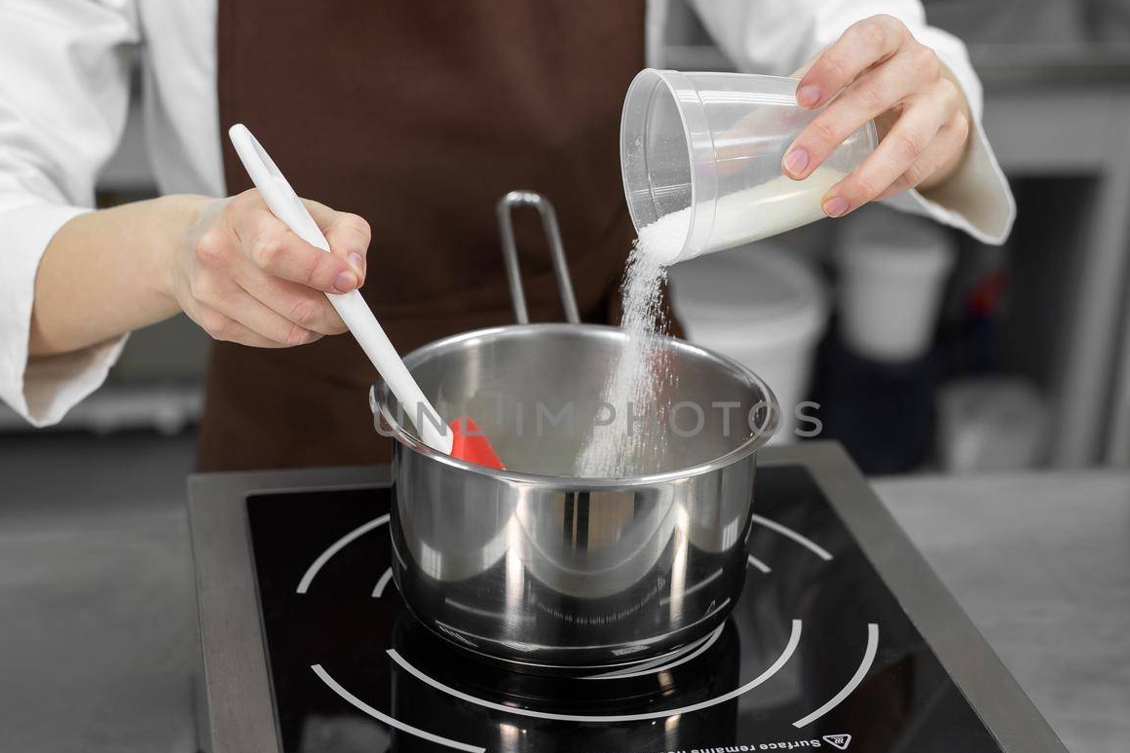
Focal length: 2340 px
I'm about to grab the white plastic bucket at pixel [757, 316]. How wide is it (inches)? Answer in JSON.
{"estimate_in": 6.9}
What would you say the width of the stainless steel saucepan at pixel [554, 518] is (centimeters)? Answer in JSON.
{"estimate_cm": 16.7}
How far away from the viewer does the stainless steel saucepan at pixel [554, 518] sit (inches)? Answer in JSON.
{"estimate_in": 38.7}
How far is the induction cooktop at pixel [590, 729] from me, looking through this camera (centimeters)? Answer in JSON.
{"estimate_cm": 100.6}
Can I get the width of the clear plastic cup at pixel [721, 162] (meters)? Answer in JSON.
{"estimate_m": 0.083}
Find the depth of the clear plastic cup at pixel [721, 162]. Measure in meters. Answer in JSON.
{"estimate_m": 1.104}
